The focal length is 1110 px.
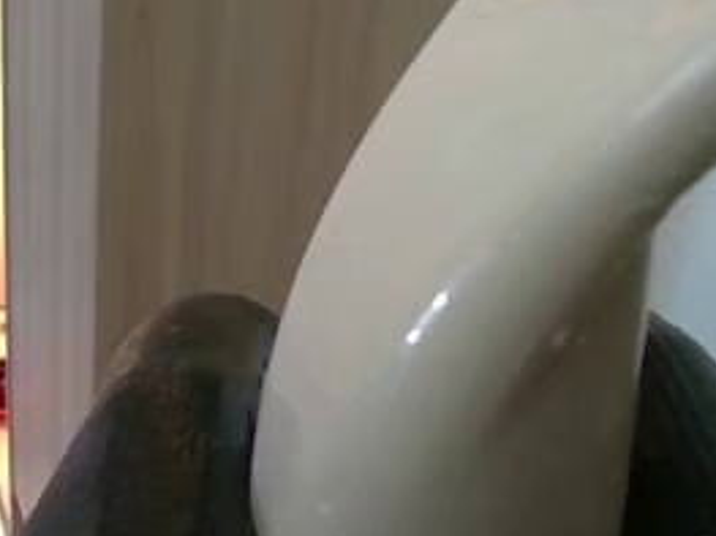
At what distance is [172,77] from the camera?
78.2cm

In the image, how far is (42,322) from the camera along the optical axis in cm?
98.5

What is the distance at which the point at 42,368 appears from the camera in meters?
1.01

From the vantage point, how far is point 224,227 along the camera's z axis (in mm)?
830

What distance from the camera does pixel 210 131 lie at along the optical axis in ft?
2.64

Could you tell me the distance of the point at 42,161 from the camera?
927mm

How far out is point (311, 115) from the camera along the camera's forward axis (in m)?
0.83

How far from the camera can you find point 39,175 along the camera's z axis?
0.94 meters

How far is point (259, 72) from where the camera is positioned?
80.5 centimetres
